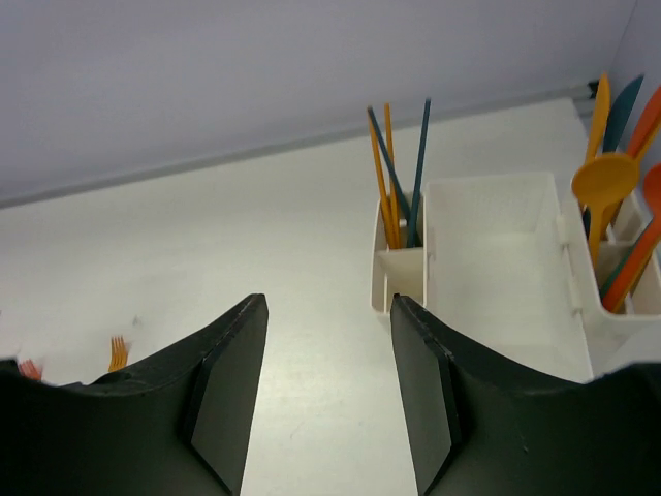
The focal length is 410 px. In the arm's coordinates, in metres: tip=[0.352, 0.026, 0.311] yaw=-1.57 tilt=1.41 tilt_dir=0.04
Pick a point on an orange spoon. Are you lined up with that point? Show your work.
Orange spoon: pixel (604, 186)
Going straight down, the gripper lands at: (405, 425)
Error right in the picture ≈ 0.168 m
Error up in the picture ≈ 0.127 m
Picture right, in the arm's axes = (cos(yaw), sin(yaw)) = (cos(-1.57), sin(-1.57)) = (0.001, -1.000)
Picture up, in the arm's axes = (-sin(yaw), cos(yaw)) = (1.000, 0.001)
Move = error right × picture right + error up × picture up = 0.168 × (0.001, -1.000) + 0.127 × (1.000, 0.001) = (0.127, -0.168) m
Target = tip + move = (0.352, 0.026) + (0.127, -0.168) = (0.479, -0.142) m
Length of the move = √(0.127² + (-0.168)²) = 0.211 m
Lined up (within 0.02 m)? 0.211 ≥ 0.02, so no
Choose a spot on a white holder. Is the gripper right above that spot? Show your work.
White holder: pixel (496, 258)
Going straight down, the gripper lands at: (405, 425)
Error right in the picture ≈ 0.118 m
Error up in the picture ≈ 0.169 m
Picture right, in the arm's axes = (cos(yaw), sin(yaw)) = (cos(-1.57), sin(-1.57)) = (0.001, -1.000)
Picture up, in the arm's axes = (-sin(yaw), cos(yaw)) = (1.000, 0.001)
Move = error right × picture right + error up × picture up = 0.118 × (0.001, -1.000) + 0.169 × (1.000, 0.001) = (0.169, -0.118) m
Target = tip + move = (0.352, 0.026) + (0.169, -0.118) = (0.521, -0.092) m
Length of the move = √(0.169² + (-0.118)²) = 0.206 m
Lined up (within 0.02 m)? 0.206 ≥ 0.02, so no
